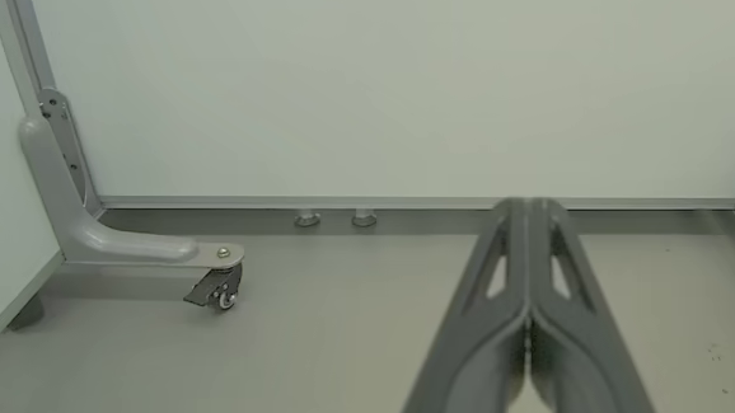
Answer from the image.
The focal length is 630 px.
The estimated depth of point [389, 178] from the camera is 35 inches.
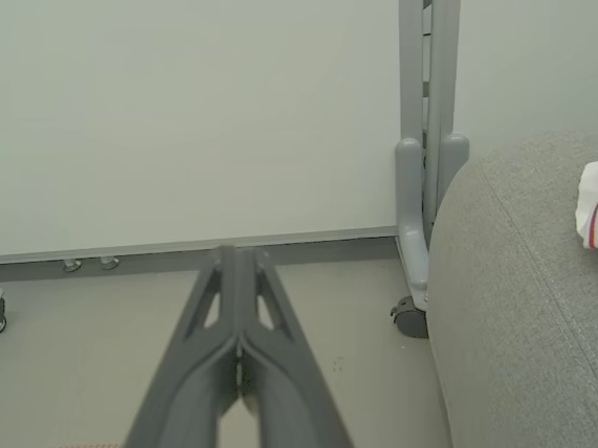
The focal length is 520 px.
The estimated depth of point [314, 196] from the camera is 35 inches.
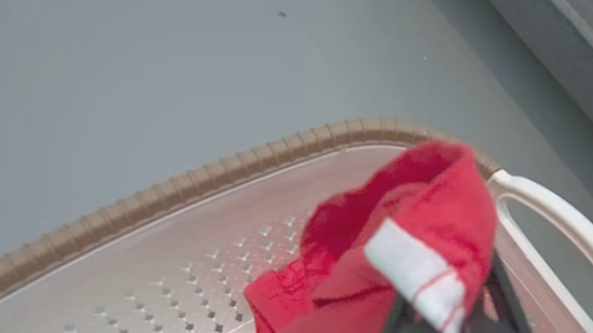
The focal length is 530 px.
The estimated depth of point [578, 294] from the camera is 14 inches.
